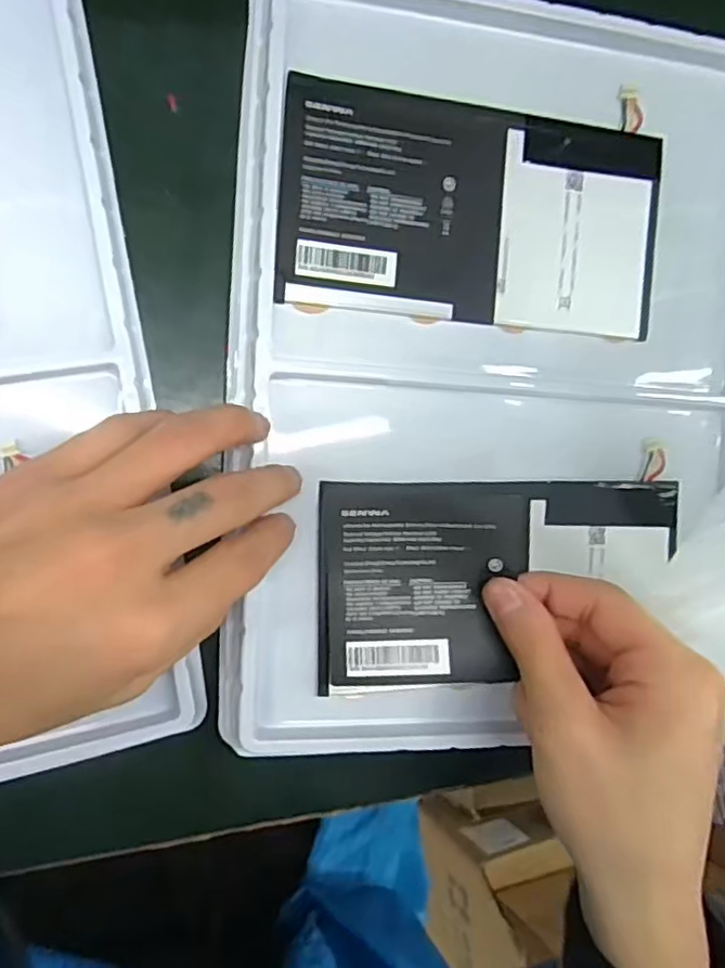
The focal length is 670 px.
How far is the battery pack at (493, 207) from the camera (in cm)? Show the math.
Edges: (277, 187), (655, 229)
Physical size ~ 16.5 cm
Apparent size = sqrt((655 - 277)**2 + (229 - 187)**2) = 380 px
Distance from the camera = focal length * physical size / apparent size = 670 * 16.5 / 380 = 29.1 cm
